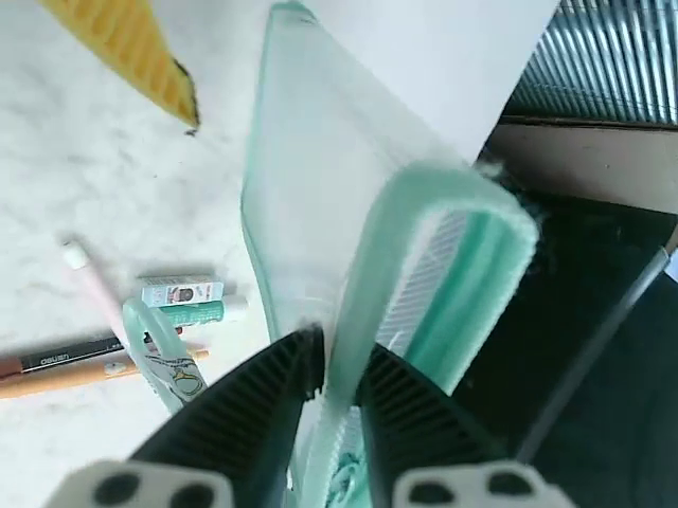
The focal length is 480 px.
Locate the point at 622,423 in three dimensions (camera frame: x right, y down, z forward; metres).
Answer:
(0.340, 0.211, 0.597)

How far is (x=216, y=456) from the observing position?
84 mm

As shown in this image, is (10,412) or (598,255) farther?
(598,255)

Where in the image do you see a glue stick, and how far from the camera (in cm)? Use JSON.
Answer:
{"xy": [182, 291], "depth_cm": 35.3}

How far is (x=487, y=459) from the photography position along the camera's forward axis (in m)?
0.09

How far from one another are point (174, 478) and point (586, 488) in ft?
2.10

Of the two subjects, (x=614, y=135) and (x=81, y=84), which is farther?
(x=614, y=135)

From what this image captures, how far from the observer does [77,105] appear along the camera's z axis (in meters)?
0.27

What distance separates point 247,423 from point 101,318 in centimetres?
27.8

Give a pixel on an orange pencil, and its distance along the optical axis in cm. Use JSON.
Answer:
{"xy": [64, 381], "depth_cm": 32.9}

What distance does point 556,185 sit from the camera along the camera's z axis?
4.567 feet

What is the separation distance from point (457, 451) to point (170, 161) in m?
0.28

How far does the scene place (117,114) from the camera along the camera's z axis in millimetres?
280

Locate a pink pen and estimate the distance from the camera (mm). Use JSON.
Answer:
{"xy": [92, 291], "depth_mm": 315}

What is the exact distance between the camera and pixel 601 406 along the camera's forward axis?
60.4 centimetres

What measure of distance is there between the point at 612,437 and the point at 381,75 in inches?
20.45

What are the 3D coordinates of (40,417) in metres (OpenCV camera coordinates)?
(-0.212, 0.112, 0.327)

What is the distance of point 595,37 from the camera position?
0.92 m

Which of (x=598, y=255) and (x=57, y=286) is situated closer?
(x=57, y=286)

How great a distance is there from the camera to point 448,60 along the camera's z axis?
453 millimetres
